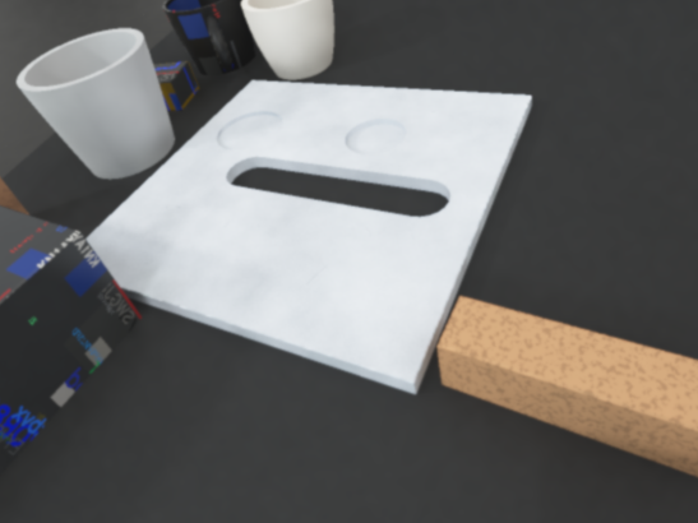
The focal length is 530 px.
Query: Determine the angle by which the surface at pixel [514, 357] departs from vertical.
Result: 90 degrees
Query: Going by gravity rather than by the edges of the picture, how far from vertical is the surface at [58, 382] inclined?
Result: 0 degrees
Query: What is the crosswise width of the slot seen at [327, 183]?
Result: 31 mm
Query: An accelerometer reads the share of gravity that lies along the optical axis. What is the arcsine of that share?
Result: 46 degrees
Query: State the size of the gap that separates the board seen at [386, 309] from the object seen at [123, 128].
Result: 17 mm
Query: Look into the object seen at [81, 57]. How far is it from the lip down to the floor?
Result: 69 mm
